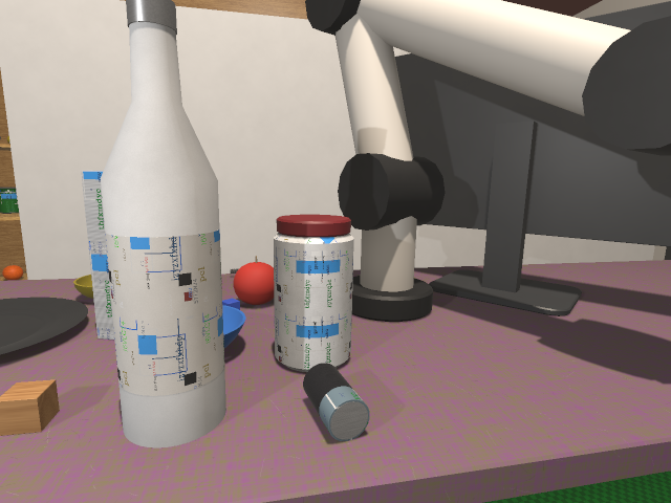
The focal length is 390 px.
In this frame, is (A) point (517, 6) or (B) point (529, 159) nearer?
(A) point (517, 6)

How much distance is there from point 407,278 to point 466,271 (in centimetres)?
28.2

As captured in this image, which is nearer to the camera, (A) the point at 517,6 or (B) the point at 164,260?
(B) the point at 164,260

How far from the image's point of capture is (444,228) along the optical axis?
3.613 ft

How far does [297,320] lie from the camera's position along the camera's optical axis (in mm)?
373

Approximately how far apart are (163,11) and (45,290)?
577 mm

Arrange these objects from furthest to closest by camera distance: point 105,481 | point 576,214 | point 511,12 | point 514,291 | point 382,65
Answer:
point 514,291
point 576,214
point 382,65
point 511,12
point 105,481

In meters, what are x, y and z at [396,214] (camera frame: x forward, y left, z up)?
(0.513, -0.080, 0.049)

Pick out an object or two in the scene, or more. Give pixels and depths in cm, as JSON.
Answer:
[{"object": "battery", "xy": [336, 402], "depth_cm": 28.1}, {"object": "bottle", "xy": [163, 249], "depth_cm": 25.2}, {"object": "cube", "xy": [28, 407], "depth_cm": 28.5}, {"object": "jar", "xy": [312, 290], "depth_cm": 36.5}]

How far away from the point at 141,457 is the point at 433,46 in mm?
506

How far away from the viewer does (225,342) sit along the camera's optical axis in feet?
1.30

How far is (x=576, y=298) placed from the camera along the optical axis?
0.62 metres

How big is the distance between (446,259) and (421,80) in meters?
0.55

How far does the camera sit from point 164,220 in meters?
0.25

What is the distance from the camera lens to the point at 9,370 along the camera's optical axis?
38.0 centimetres

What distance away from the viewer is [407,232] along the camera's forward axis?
537 millimetres

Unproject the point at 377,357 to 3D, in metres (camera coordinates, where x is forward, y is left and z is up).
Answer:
(0.421, -0.046, -0.114)

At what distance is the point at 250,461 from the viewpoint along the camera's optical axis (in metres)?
0.26
